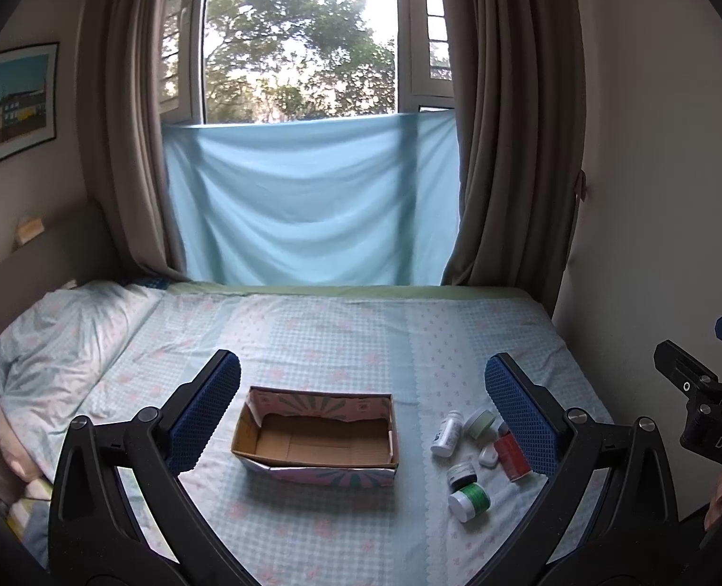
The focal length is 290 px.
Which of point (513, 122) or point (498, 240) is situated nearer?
point (513, 122)

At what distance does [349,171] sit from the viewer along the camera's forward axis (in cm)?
106.4

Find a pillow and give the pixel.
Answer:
(66,331)

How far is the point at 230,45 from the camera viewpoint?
0.802 metres

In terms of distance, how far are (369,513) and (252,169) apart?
3.977 ft

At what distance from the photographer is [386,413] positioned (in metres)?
0.617

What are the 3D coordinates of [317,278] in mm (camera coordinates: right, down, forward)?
(-202, -66, 1328)

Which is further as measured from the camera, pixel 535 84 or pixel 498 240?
pixel 498 240

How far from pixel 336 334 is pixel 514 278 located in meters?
0.732

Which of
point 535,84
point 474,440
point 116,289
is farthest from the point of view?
point 116,289

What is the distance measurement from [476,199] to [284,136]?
29.81 inches

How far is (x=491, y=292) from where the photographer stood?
1019mm

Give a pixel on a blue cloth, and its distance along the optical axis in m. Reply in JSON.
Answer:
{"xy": [312, 199], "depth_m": 1.129}

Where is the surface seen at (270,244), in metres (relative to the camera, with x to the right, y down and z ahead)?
(-0.406, -0.213, 1.247)

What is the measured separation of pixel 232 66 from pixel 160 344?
44.79 inches

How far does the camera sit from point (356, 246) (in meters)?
1.236

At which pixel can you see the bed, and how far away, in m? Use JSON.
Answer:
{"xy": [345, 341], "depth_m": 0.855}

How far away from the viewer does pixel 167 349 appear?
0.800m

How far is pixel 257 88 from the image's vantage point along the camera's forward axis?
921mm

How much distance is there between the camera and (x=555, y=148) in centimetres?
75.1
